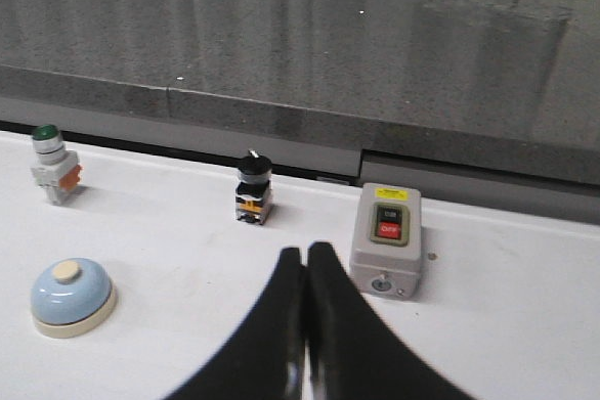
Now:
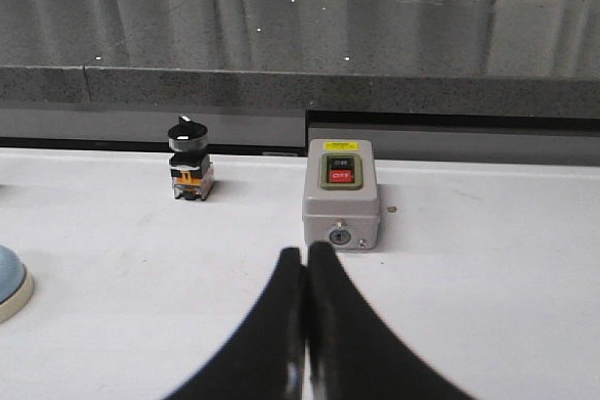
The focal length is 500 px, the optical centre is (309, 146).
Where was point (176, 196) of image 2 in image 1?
[238, 218]
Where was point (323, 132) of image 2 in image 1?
[376, 168]
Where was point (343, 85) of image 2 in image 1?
[400, 131]
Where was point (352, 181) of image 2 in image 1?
[399, 237]
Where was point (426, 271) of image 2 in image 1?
[456, 331]
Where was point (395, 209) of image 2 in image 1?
[435, 256]
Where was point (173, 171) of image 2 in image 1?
[238, 198]
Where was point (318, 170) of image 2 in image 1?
[368, 220]
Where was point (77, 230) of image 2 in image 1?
[153, 243]
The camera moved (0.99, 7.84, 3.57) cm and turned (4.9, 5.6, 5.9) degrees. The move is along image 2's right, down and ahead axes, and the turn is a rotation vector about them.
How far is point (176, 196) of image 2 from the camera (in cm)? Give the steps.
In image 1: (238, 218)
Lens distortion: small
With the camera's turn undone = (238, 218) rotated by (-4.9, -5.6, -5.9) degrees = (196, 274)
Disparity in y = 274 − 196 = 78 px
Pixels from centre = 274 − 146 = 128 px
Depth = (focal length × move down − pixels from centre × move ahead) ÷ disparity = (500 × 7.84 − 128 × 3.57) ÷ 78 = (3920 − 456.96) ÷ 78 = 3463.04 ÷ 78 = 44.4 cm
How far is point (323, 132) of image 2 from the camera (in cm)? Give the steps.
In image 1: (376, 168)
Lens distortion: small
With the camera's turn undone = (376, 168) rotated by (-4.9, -5.6, -5.9) degrees = (331, 206)
Disparity in y = 206 − 132 = 74 px
Pixels from centre = 206 − 146 = 60 px
Depth = (focal length × move down − pixels from centre × move ahead) ÷ disparity = (500 × 7.84 − 60 × 3.57) ÷ 74 = (3920 − 214.2) ÷ 74 = 3705.8 ÷ 74 = 50.1 cm
